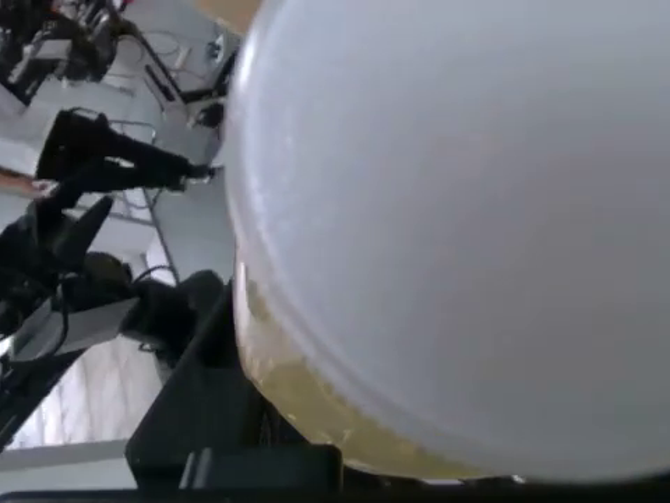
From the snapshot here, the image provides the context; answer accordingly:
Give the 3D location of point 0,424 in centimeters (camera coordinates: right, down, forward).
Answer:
(-39.5, 20.4, 56.6)

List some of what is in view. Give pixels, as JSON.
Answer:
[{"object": "bottle", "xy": [482, 210]}]

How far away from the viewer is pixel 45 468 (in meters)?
1.508

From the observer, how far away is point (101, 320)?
1.838 ft

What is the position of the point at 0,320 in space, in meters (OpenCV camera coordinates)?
(-0.357, 0.074, 0.512)

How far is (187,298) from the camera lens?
64.5cm

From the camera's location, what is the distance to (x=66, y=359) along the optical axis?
569 mm

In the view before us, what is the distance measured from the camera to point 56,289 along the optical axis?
1.697 ft

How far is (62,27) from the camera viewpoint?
5.292 ft

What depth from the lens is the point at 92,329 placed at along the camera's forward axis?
556mm

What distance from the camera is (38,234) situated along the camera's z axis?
19.08 inches

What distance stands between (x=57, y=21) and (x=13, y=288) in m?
1.501
